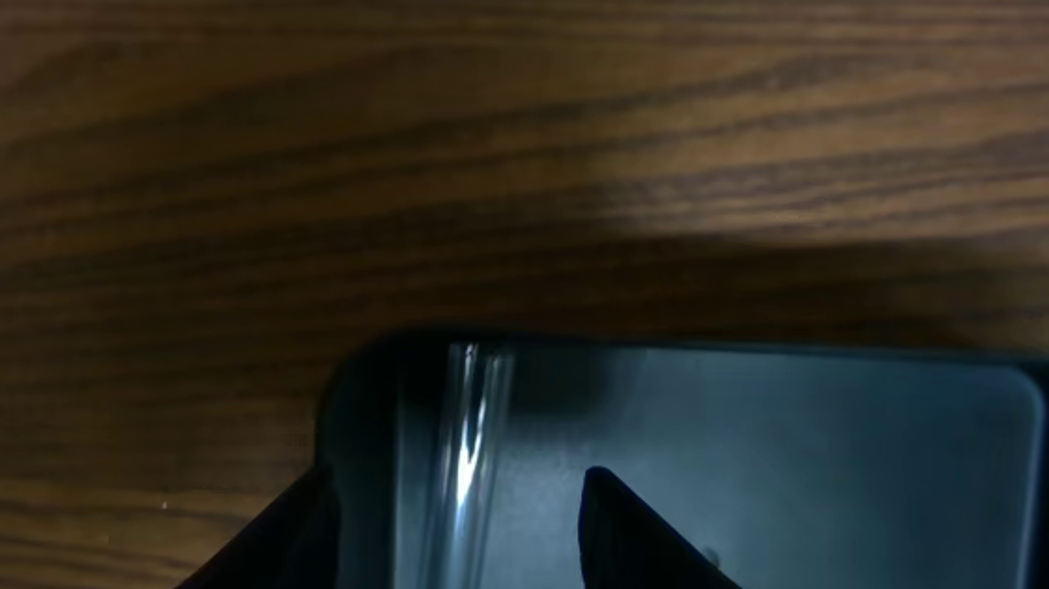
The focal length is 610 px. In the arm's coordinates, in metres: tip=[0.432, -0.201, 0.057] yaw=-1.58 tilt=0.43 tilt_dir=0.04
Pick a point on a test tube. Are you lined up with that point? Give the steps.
Test tube: at (468, 408)
Where the gripper would land: (465, 408)
Error right in the image ≈ 0.001 m
Error up in the image ≈ 0.000 m
Image right, in the arm's axes = (cos(yaw), sin(yaw)) = (cos(-1.58), sin(-1.58)) = (-0.009, -1.000)
Image up, in the arm's axes = (-sin(yaw), cos(yaw)) = (1.000, -0.009)
Move = error right × image right + error up × image up = 0.001 × (-0.009, -1.000) + 0.000 × (1.000, -0.009) = (0.000, -0.001) m
Target = tip + move = (0.432, -0.201) + (0.000, -0.001) = (0.432, -0.202) m
Length of the move = √(0.000² + (-0.001)²) = 0.001 m
Lined up (within 0.02 m)? 0.001 < 0.02, so yes
